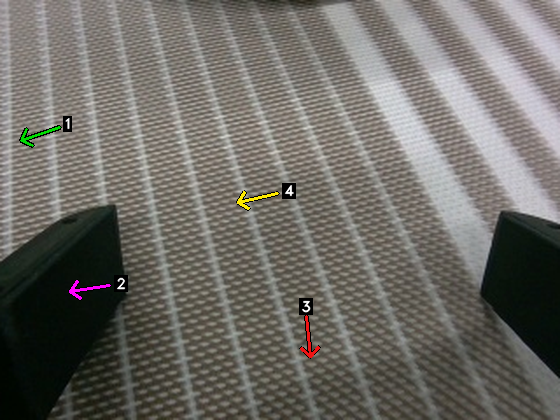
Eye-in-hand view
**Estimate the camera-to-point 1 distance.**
13.0 cm

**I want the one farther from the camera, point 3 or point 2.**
Point 3

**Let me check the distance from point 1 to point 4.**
8.0 cm

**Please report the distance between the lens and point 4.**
12.6 cm

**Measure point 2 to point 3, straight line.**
6.5 cm

